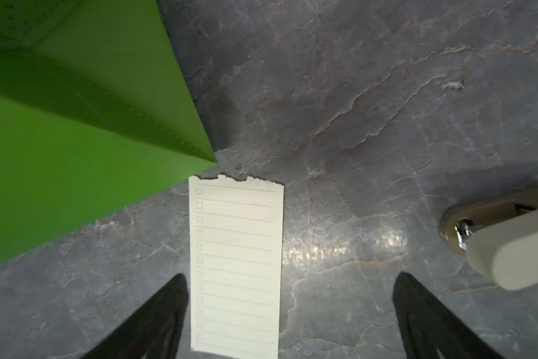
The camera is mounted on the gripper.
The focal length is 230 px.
Which is closest to the gripper fingers — the beige stapler or the cream paper receipt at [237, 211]? Reply in plain English.
Answer: The cream paper receipt is the closer one.
